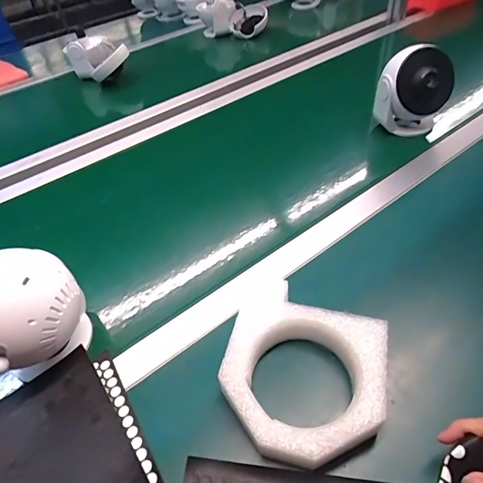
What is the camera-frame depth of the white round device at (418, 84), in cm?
64.9
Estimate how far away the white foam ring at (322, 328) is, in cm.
35.3
